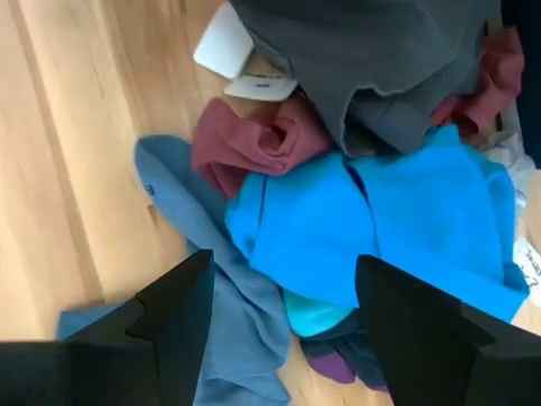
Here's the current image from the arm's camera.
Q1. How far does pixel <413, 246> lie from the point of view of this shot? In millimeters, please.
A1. 219

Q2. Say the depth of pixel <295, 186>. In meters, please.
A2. 0.212

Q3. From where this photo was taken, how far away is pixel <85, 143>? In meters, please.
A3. 0.243

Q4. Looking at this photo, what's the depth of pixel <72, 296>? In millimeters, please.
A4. 245

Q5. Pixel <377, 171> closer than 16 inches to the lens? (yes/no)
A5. Yes.

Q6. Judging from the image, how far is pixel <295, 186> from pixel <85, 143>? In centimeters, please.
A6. 14.8

